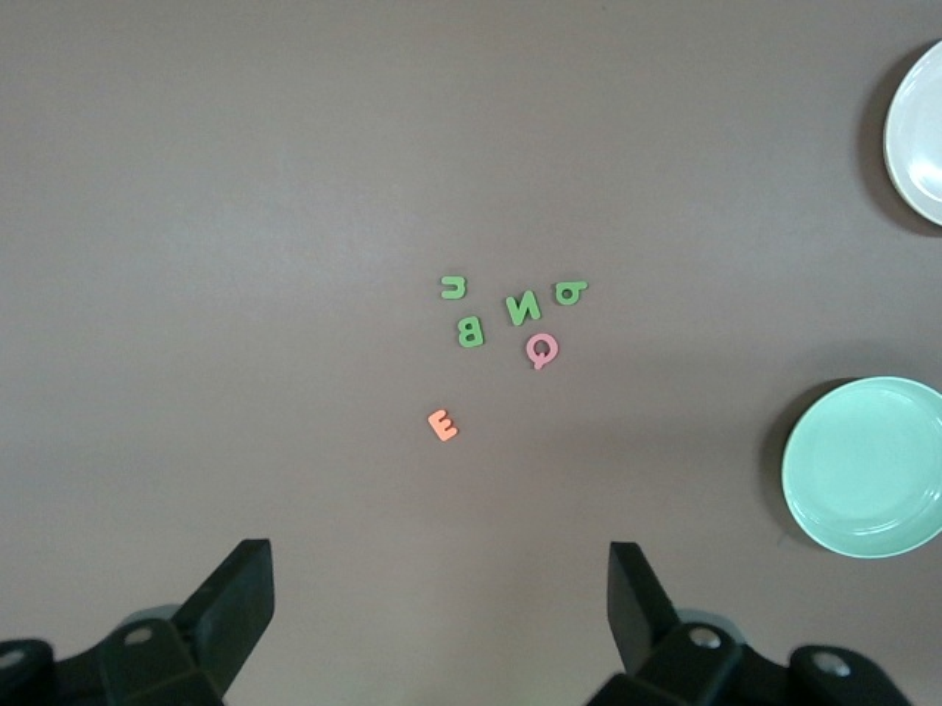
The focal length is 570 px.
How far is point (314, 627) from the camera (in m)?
0.668
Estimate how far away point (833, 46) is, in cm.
57.5
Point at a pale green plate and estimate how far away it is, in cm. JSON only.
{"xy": [861, 464], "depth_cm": 62.0}
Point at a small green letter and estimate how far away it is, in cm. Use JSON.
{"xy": [567, 290], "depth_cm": 60.8}
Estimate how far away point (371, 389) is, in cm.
63.0
